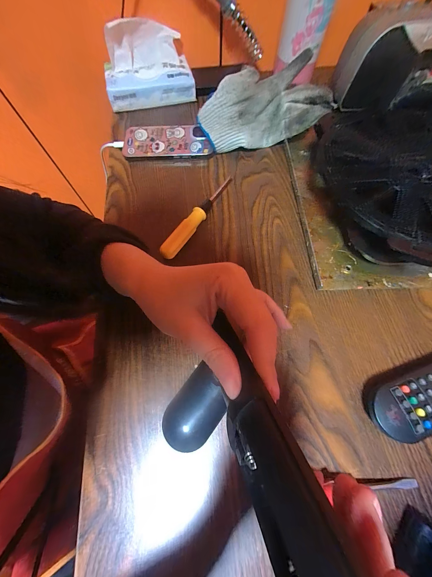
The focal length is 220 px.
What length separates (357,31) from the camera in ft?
0.99

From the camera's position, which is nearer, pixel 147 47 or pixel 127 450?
pixel 127 450

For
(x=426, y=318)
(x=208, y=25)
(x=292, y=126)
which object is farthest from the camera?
(x=208, y=25)

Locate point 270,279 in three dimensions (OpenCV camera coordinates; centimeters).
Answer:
(6.9, -1.2, 27.6)

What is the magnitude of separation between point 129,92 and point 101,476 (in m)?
0.52

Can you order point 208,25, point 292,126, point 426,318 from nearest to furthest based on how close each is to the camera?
point 426,318 → point 292,126 → point 208,25

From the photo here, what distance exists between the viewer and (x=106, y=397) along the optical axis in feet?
0.75

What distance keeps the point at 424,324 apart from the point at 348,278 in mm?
95

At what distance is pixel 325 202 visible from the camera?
30.2 cm

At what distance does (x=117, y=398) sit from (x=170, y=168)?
0.33m

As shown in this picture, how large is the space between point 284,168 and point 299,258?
5.82 inches

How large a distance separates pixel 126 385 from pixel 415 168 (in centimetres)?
40.8

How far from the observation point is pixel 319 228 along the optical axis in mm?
292

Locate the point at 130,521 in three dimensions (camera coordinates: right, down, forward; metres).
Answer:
(-0.074, 0.202, 0.191)

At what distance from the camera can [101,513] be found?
0.19 m

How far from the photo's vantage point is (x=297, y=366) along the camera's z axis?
9.32 inches

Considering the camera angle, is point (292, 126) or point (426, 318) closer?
point (426, 318)

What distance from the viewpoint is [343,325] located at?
25.1cm

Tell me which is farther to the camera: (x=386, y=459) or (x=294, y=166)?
(x=294, y=166)

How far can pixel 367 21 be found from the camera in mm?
291

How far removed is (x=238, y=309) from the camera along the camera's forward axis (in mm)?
125

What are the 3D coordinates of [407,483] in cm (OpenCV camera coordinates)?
(17.1, 17.4, 19.6)

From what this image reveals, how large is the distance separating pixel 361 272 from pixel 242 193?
0.19m
